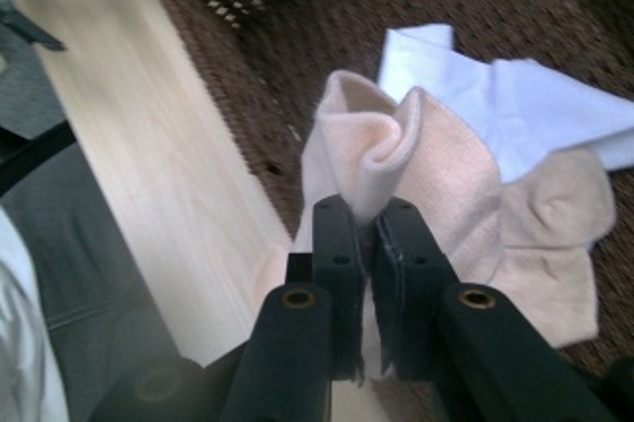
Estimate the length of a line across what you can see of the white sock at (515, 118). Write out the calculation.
True size ~ 18.0 cm
Opposite edges: (381, 64), (630, 166)
Apparent size = sqrt((630 - 381)**2 + (166 - 64)**2) = 269 px
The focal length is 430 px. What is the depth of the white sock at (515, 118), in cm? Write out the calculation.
Distance = focal length * true size / apparent size = 430 * 18.0 / 269 = 28.8 cm
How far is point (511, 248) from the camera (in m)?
0.276
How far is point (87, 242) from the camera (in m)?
0.464
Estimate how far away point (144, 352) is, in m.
0.445
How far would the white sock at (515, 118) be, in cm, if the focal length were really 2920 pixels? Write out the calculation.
Distance = focal length * true size / apparent size = 2920 * 18.0 / 269 = 195.4 cm
